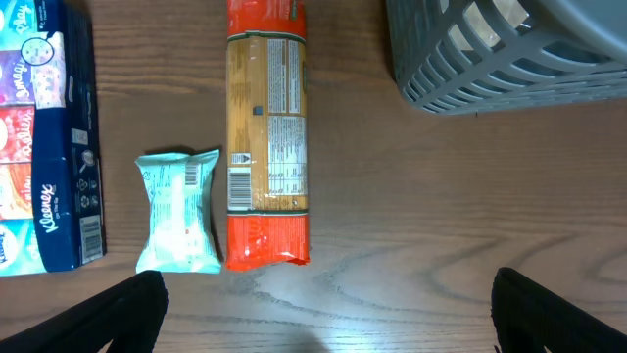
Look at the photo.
**Question:** Is the small teal packet located at column 178, row 212 left or right of the gripper, and by how much, in cm?
**Answer:** left 13.6

**Question:** How much approach distance remains between the fingertips and the small teal packet located at column 178, row 212, in cm? Leave out the unit.
**Answer:** 19.7

**Question:** Say whether the arm needs to shift left or right to align with the long orange-red packet located at column 266, row 137.
**Answer:** left

**Question:** The blue Kleenex pack: how far in front of the fingers, along the direction the hand points, in cm? Leave out the unit.
**Answer:** 20.8

**Question:** Relative to the TCP, is the blue Kleenex pack off to the right?
**Answer:** no

**Question:** Would the hand remain short of the long orange-red packet located at column 266, row 137 following a 40 cm forward move along its axis?
**Answer:** no

